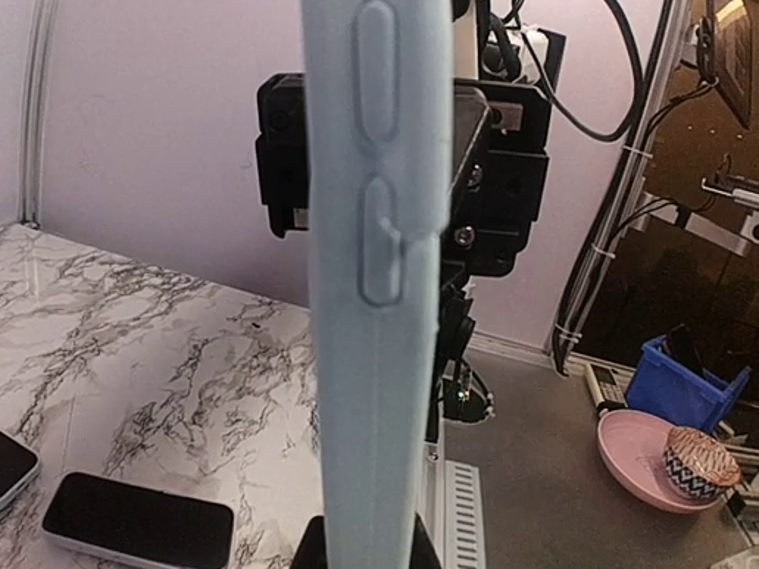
Which horizontal and vertical shift centers the end effector on the phone at [155, 531]?
(A) right 15.6 centimeters / down 22.1 centimeters (B) right 15.6 centimeters / up 22.1 centimeters (C) left 15.6 centimeters / up 22.1 centimeters (D) left 15.6 centimeters / down 22.1 centimeters
-> D
how far do I still have to push forward to be even with the phone at [155, 531]
(A) 2.6 centimeters (B) 4.7 centimeters (C) 8.3 centimeters (D) 14.9 centimeters
-> D
